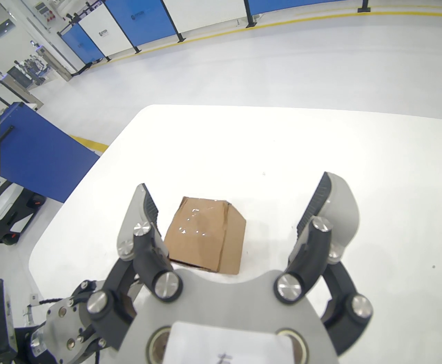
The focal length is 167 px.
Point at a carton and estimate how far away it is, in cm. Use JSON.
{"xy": [203, 237], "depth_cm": 19.0}
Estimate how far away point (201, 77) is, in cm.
209.2
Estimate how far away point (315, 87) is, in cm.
137.4
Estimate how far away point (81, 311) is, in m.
0.174
